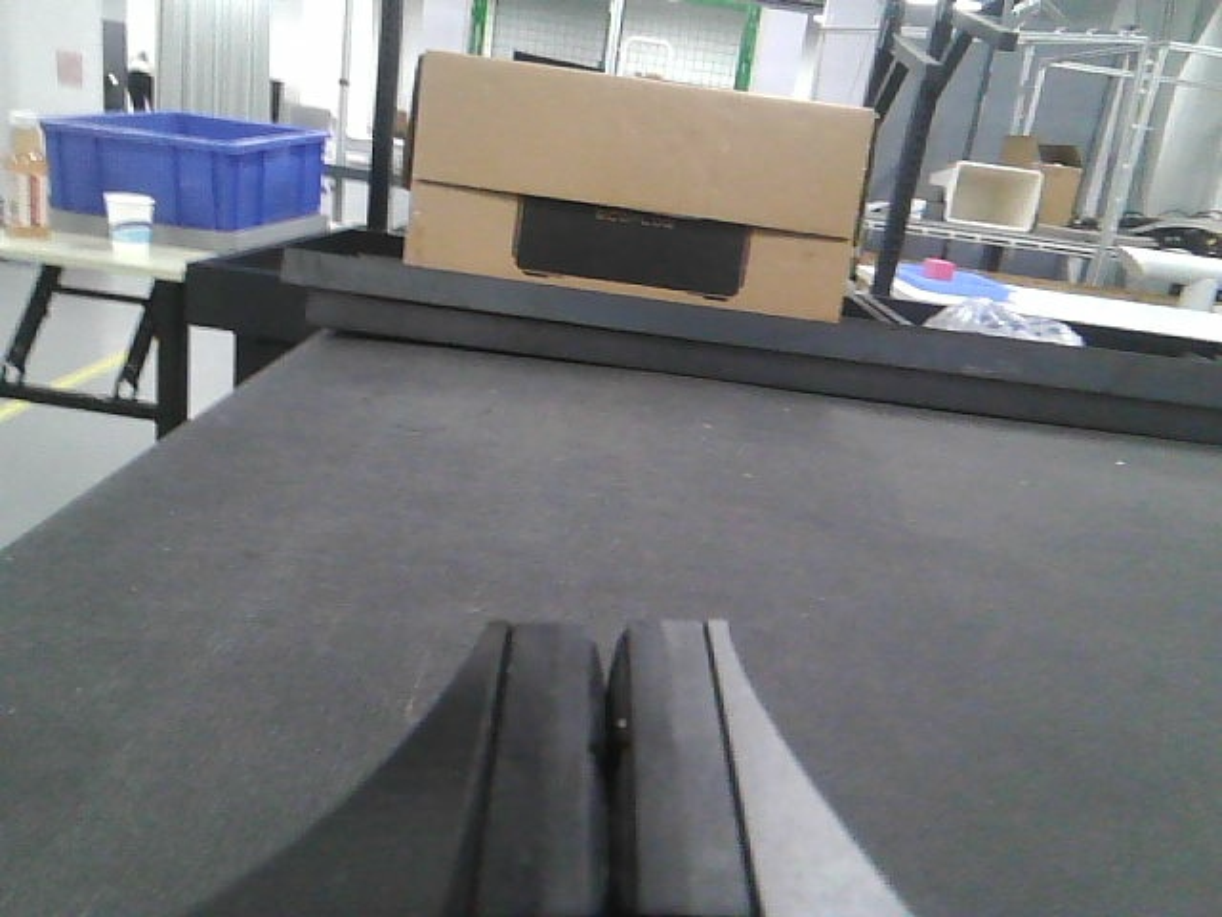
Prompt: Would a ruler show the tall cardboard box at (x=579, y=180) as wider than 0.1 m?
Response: yes

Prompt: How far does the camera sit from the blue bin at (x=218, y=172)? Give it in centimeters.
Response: 146.2 cm

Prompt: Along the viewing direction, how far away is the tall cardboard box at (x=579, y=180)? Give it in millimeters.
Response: 942 mm

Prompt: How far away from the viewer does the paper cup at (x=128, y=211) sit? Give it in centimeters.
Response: 139.6 cm

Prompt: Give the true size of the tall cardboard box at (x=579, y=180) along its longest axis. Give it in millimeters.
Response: 458 mm

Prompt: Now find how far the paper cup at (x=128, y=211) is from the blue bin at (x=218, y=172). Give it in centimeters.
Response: 14.4 cm

